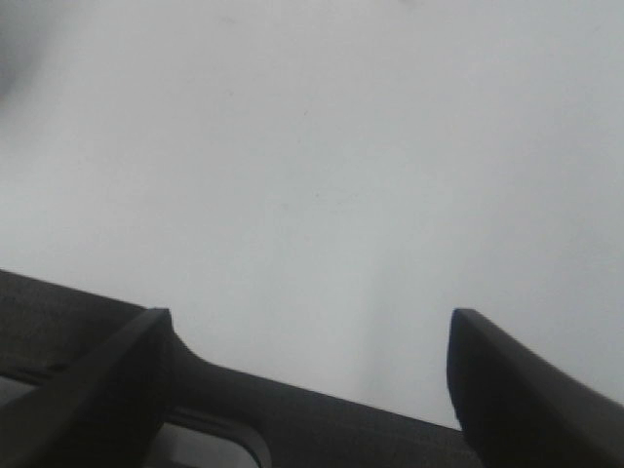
If you stretched a string from the point at (527,66) straight to the point at (147,130), how long would it be?
(A) 21.0 inches (B) 5.9 inches (C) 11.2 inches

C

If you stretched a string from the point at (587,60) straight to the point at (64,421), how long would it be?
(A) 38.0 inches (B) 24.6 inches (C) 58.7 inches (D) 15.9 inches

D

If you stretched a string from the point at (608,65) straight to the point at (295,333), how long would it be?
(A) 17.5 inches (B) 7.9 inches (C) 11.8 inches (D) 5.3 inches

C

depth from camera for the point at (64,421)
(A) 1.5 inches (B) 2.7 inches

B

What distance separates the point at (587,60) from the camera?
(A) 23.2 inches (B) 37.7 inches (C) 14.3 inches

C

